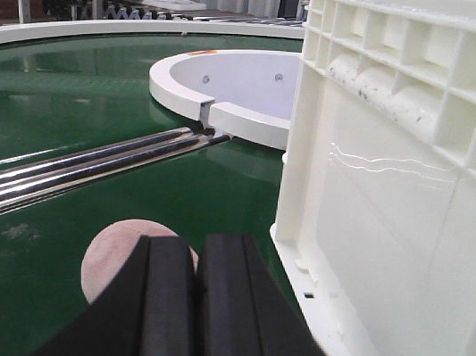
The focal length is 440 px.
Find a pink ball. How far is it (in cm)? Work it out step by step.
Location: (112, 257)
Edges: (81, 278), (155, 222)
Apparent size = √((155 − 81)² + (278 − 222)²) = 93 px
Real size ≈ 6.6 cm
Depth = focal length × real size / apparent size = 440 × 6.6 / 93 = 31.2 cm
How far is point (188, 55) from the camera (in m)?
1.019
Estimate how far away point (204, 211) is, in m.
0.451
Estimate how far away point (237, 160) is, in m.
0.577
